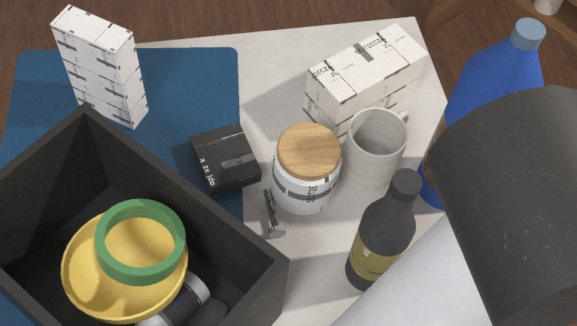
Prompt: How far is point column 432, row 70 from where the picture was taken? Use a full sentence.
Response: Point column 432, row 70 lies at roughly 101.3 cm from the camera.

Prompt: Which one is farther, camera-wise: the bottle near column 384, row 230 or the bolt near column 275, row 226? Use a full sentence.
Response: Of the bottle near column 384, row 230 and the bolt near column 275, row 226, the camera is farther from the bolt.

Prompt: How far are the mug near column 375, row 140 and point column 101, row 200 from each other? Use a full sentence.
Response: A straight line from the mug near column 375, row 140 to point column 101, row 200 would be 38.4 cm long.

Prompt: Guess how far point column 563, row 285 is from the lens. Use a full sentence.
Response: Point column 563, row 285 sits 23.5 cm from the camera.

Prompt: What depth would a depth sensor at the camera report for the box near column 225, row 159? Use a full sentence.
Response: Relative to the camera, the box near column 225, row 159 sits at a depth of 86.9 cm.

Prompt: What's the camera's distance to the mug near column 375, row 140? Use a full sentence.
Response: The depth of the mug near column 375, row 140 is 91.2 cm.

